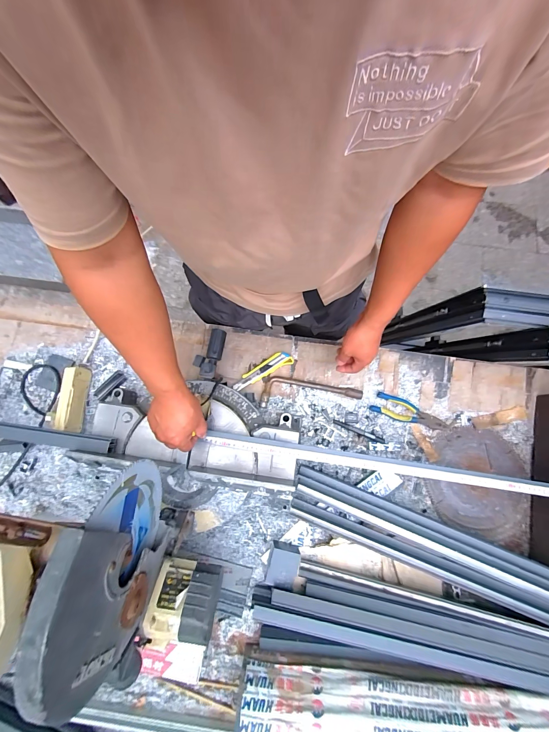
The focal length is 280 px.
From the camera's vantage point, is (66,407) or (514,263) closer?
(66,407)

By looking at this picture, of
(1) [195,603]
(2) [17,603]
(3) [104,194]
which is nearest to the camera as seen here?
(3) [104,194]

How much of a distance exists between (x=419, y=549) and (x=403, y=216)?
686 millimetres

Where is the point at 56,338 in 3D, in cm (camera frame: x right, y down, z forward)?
(-59.3, -7.4, 77.4)

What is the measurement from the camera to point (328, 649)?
612 millimetres

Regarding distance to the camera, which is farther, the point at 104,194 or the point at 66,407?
the point at 66,407

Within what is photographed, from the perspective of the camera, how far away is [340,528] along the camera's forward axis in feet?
2.122

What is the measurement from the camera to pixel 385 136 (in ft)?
0.716

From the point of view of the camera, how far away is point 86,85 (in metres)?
0.184

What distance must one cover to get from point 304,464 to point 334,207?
1.888ft

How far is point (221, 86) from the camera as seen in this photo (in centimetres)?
19.4

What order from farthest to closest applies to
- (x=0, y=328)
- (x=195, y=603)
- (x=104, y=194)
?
(x=0, y=328)
(x=195, y=603)
(x=104, y=194)

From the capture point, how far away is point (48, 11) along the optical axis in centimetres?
15.6

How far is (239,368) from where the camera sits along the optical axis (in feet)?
2.458

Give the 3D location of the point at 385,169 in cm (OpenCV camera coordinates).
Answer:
(9.6, -17.1, 24.6)

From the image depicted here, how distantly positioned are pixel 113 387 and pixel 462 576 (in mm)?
934

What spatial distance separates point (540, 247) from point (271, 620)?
2.150 metres

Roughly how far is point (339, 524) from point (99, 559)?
0.507 metres

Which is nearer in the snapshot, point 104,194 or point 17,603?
point 104,194

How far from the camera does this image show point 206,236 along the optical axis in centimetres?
32.5

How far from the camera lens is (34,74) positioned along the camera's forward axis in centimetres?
17.5

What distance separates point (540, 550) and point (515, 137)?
0.826m

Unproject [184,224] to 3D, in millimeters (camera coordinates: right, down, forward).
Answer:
(-97, -151, 305)
